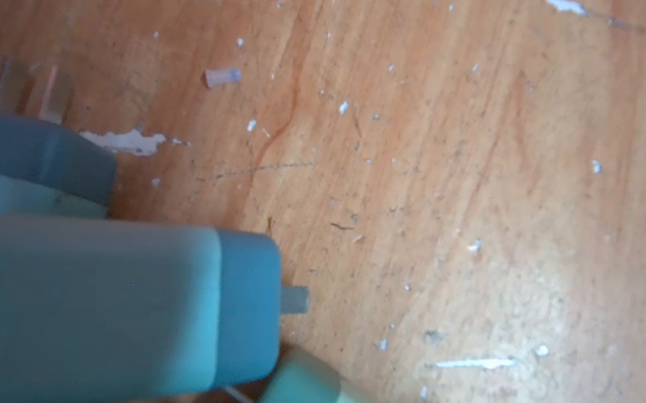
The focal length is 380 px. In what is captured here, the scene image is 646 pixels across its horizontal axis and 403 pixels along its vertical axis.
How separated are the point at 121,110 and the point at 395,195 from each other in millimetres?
82

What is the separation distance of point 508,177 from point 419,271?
3.6 centimetres

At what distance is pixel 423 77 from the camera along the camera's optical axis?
11.5cm

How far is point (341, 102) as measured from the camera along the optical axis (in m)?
0.113

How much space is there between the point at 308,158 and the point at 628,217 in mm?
91

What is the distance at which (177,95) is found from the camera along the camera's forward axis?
11.3 cm

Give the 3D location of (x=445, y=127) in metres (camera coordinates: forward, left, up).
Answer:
(0.112, -0.035, 0.020)

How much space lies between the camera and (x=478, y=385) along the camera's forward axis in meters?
0.097

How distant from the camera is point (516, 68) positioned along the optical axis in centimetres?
11.6

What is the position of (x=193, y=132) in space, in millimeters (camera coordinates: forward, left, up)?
(110, 37, 18)

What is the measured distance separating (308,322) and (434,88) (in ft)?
0.239

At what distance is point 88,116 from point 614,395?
0.162 metres

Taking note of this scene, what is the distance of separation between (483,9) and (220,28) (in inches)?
3.12

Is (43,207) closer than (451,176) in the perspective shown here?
Yes

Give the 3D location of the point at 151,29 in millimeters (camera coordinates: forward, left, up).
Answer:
(117, 51, 48)

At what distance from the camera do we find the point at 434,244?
0.105m

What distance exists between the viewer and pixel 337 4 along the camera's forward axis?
12.0 cm

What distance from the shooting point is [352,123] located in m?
0.112

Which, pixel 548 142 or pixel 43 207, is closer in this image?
pixel 43 207

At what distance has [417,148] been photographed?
110mm
